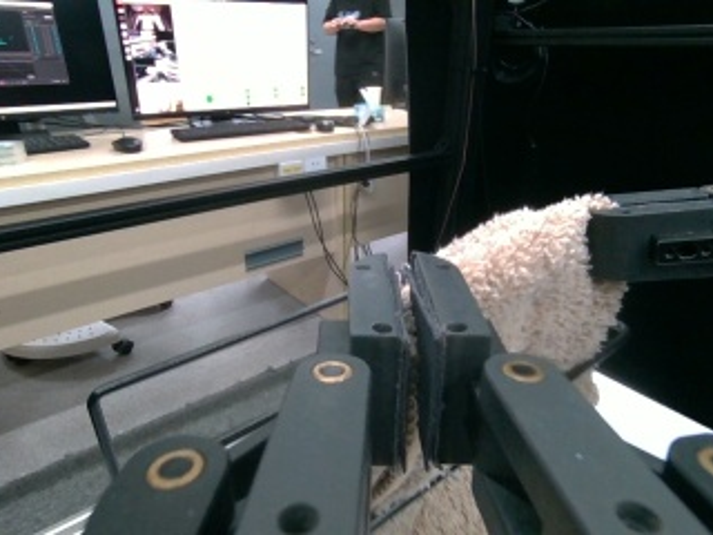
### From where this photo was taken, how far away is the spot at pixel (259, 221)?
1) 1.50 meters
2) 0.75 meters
1) 1.50 meters

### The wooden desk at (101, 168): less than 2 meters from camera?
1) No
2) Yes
2) Yes

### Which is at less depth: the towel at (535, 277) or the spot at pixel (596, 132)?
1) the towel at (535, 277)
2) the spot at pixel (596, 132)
1) the towel at (535, 277)

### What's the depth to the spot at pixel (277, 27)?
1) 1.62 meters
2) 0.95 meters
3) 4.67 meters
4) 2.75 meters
1) 1.62 meters

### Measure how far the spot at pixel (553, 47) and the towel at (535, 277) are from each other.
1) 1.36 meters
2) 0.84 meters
1) 1.36 meters

